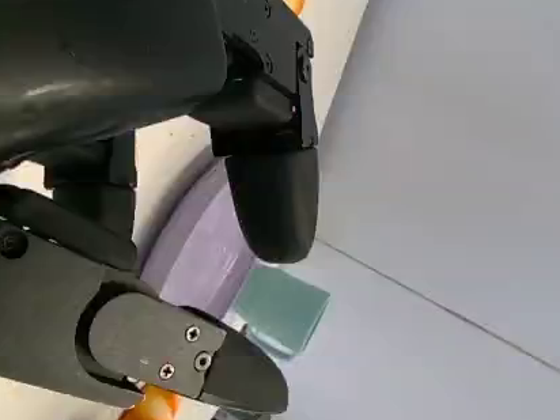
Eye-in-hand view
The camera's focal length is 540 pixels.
From the camera's viewpoint, the closer of the spot at pixel (427, 90) and the spot at pixel (382, 273) is the spot at pixel (427, 90).
From the camera's viewpoint, the closer of the spot at pixel (355, 224) and the spot at pixel (468, 99) is the spot at pixel (468, 99).
The spot at pixel (407, 14) has a depth from the camera of 60.0 cm.
